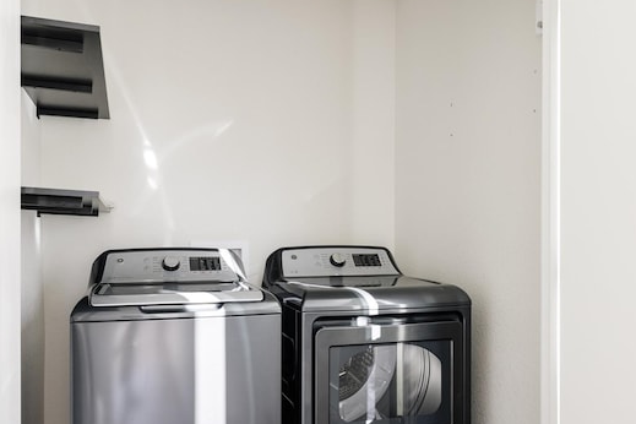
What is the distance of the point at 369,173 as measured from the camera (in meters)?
2.52

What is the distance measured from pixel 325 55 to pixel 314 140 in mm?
399

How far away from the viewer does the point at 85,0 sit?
213 cm

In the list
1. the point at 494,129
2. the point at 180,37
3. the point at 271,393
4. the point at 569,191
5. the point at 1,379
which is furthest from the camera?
the point at 180,37

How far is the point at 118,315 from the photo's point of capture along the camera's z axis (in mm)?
1432

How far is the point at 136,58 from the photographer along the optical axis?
7.19 feet

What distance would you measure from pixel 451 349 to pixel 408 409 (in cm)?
25

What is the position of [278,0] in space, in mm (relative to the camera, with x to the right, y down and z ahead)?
(-179, -953, 2402)

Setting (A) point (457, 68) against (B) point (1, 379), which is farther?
(A) point (457, 68)

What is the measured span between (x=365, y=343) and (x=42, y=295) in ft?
4.24

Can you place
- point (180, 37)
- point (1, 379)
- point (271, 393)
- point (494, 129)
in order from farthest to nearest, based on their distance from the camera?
point (180, 37)
point (494, 129)
point (271, 393)
point (1, 379)

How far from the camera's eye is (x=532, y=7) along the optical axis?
167cm

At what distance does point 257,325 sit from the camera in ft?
5.11

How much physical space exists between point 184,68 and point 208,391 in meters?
1.39

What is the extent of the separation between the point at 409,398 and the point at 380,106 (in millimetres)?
1381

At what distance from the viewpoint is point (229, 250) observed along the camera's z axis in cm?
220

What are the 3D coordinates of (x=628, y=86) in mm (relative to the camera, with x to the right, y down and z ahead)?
(636, -257, 1112)

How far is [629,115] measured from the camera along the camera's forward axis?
3.62 ft

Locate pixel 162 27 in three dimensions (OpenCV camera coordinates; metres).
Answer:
(-0.66, -0.78, 2.23)

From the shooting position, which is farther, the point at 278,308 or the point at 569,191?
the point at 278,308

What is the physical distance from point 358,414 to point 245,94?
1415mm

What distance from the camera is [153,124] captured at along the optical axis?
2201 millimetres

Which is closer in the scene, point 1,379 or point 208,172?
point 1,379
